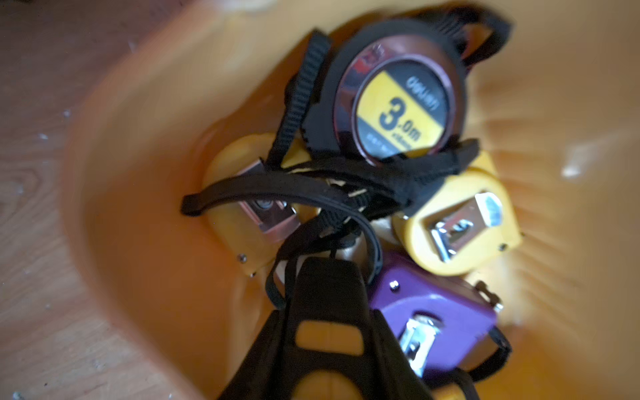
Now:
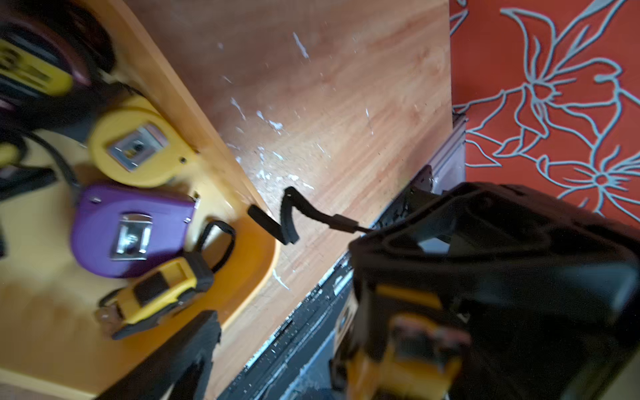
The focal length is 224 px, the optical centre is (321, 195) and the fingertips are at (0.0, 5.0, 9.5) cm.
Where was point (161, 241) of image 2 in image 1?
[439, 355]
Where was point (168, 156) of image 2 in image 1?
[491, 240]
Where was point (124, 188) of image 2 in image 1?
[423, 275]
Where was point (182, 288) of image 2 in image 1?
out of view
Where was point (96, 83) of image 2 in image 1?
[451, 140]
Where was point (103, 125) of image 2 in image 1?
[440, 191]
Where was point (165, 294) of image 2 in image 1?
out of view
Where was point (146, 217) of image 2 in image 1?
[437, 322]
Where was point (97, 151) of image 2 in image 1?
[416, 222]
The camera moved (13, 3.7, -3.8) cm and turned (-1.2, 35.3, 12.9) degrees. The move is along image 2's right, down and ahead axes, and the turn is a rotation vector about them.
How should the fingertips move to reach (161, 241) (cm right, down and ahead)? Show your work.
Same point in image 1: (439, 355)
Lens distortion: small
Without the rotation = (439, 355) rotated by (1.2, -35.3, -12.9) degrees = (319, 315)
Parallax in x = 319 − 161 = 158 px
Pixels from centre = 319 − 321 = -2 px
Depth = (focal length × move right − pixels from centre × move ahead) ÷ parallax = (224 × 13 − (-2) × (-3.8)) ÷ 158 = (2912 − 7.6) ÷ 158 = 2904.4 ÷ 158 = 18.4 cm
Right of the camera ≈ -13.2 cm
Down from the camera ≈ 3.6 cm
From the fingertips = (right, down, depth) − fingertips = (-13.2, 3.6, 18.4) − (0.0, 5.0, 9.5) = (-13.2, -1.4, 8.9) cm
Would the fingertips close on that exact spot? no
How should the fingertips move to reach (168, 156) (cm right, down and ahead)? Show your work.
Same point in image 1: (491, 240)
Lens distortion: small
Without the rotation = (491, 240) rotated by (1.2, -35.3, -12.9) degrees = (333, 209)
Parallax in x = 333 − 168 = 165 px
Pixels from centre = 333 − 321 = 12 px
Depth = (focal length × move right − pixels from centre × move ahead) ÷ parallax = (224 × 13 − 12 × (-3.8)) ÷ 165 = (2912 − (-45.6)) ÷ 165 = 2957.6 ÷ 165 = 17.9 cm
Right of the camera ≈ -12.2 cm
Down from the camera ≈ -2.9 cm
From the fingertips = (right, down, depth) − fingertips = (-12.2, -2.9, 17.9) − (0.0, 5.0, 9.5) = (-12.2, -7.9, 8.4) cm
Would the fingertips close on that exact spot? no
